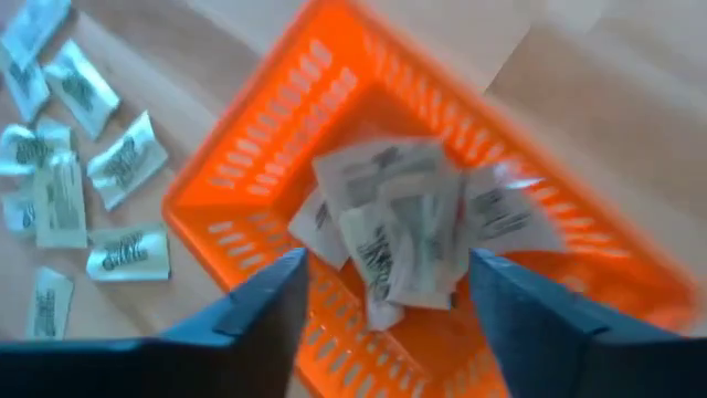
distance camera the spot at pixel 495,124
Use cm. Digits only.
11.1
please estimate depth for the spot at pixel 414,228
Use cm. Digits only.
16.2
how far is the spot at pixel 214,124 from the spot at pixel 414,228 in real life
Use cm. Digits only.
13.2
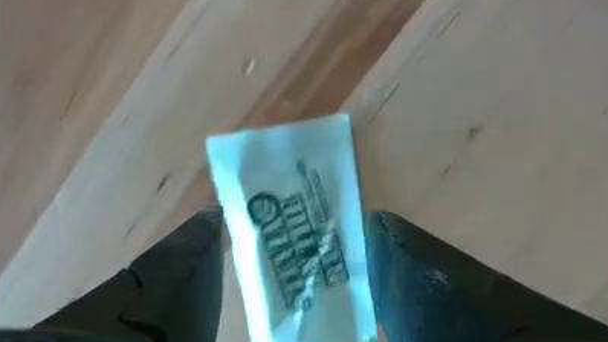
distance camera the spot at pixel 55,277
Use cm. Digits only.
12.7
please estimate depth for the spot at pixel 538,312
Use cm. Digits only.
6.7
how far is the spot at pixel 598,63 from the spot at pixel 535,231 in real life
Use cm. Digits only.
4.5
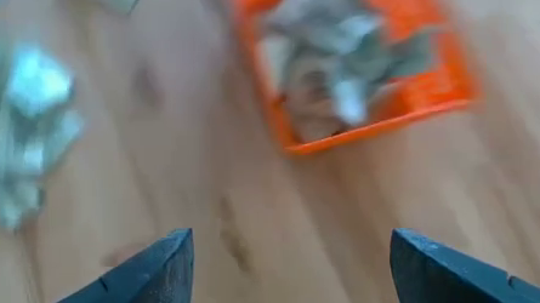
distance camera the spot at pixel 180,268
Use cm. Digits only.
9.0
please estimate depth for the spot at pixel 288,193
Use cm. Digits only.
25.9
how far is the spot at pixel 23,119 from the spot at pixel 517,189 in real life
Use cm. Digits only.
33.5
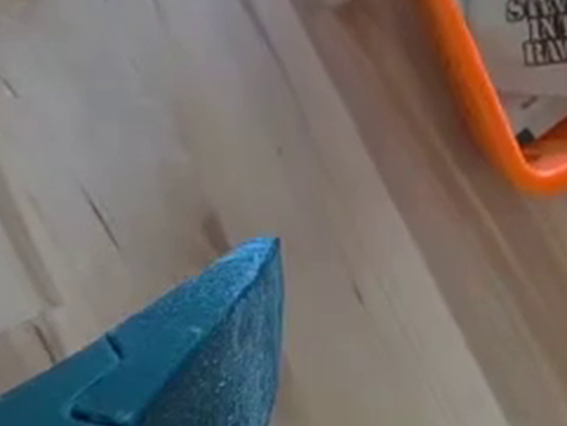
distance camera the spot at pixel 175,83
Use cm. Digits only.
21.4
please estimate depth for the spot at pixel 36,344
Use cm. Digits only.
20.8
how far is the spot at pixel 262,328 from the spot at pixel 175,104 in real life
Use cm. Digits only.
12.8
